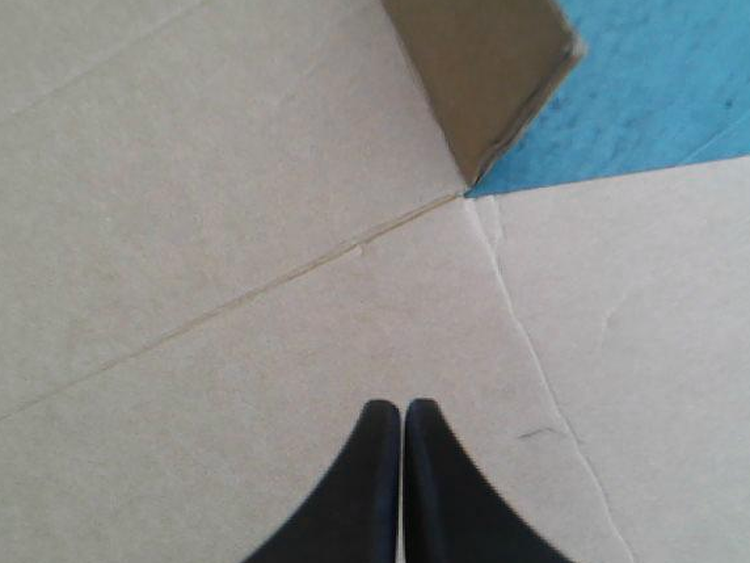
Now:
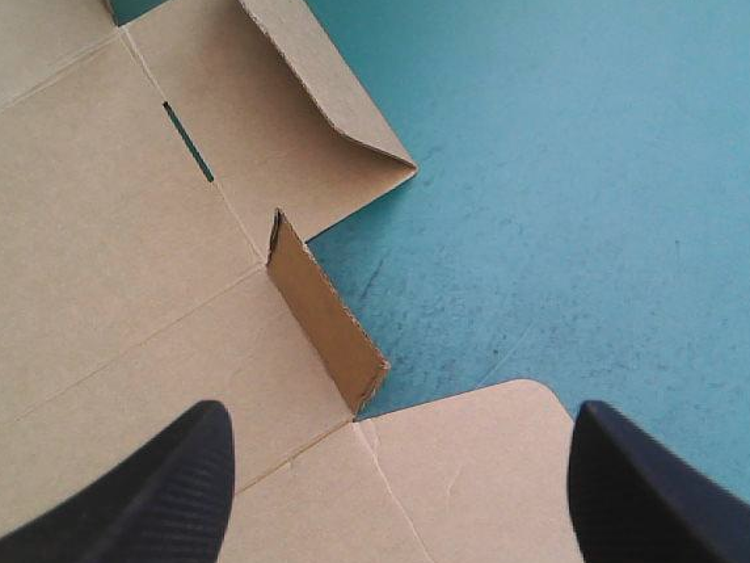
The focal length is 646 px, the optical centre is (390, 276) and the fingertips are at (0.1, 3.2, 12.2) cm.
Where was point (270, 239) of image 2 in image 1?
out of view
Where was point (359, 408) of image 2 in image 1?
[481, 173]
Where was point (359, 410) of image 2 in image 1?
[480, 176]
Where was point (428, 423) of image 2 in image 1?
[588, 213]
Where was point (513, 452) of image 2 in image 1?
[727, 274]
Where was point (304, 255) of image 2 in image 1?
out of view
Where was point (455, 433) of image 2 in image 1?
[632, 234]
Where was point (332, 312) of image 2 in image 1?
out of view
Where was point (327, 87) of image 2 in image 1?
out of view
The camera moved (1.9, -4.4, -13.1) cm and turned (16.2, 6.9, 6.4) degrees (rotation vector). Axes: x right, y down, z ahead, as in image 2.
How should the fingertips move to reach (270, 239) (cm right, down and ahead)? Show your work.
Match in image 1: out of view, so can't triangulate
Estimated depth: about 34.0 cm
Right of the camera = (x - centre x) * depth / focal length = (270 - 390) * 34.0 / 646 = -6.3 cm
Down from the camera = (y - centre y) * depth / focal length = (239 - 276) * 34.0 / 646 = -1.9 cm
Offset = (right, down, depth) - fingertips = (-6.3, -1.9, 34.0) - (0.1, 3.2, 12.2) = (-6.4, -5.1, 21.8) cm
If I closed now, would that point be between the fingertips? no
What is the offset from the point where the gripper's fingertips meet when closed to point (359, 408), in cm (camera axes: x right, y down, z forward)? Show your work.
Match in image 1: (481, 173)
Lens distortion: small
Without the rotation = (481, 173) rotated by (-16.2, -6.9, -6.4) degrees = (400, 352)
Parallax in y = 352 - 408 = -56 px
Pixels from centre = 352 - 276 = 76 px
Depth = (focal length * move down - pixels from centre * move ahead) / parallax = (646 * (-4.4) - 76 * (-13.1)) / (-56) = (-2842.4 - (-995.6)) / (-56) = -1846.8 / (-56) = 33.0 cm
Right of the camera = (x - centre x) * depth / focal length = (359 - 390) * 33.0 / 646 = -1.6 cm
Down from the camera = (y - centre y) * depth / focal length = (408 - 276) * 33.0 / 646 = 6.7 cm
Offset = (right, down, depth) - fingertips = (-1.6, 6.7, 33.0) - (0.1, 3.2, 12.2) = (-1.7, 3.5, 20.8) cm
If I closed now, would that point be between the fingertips? no
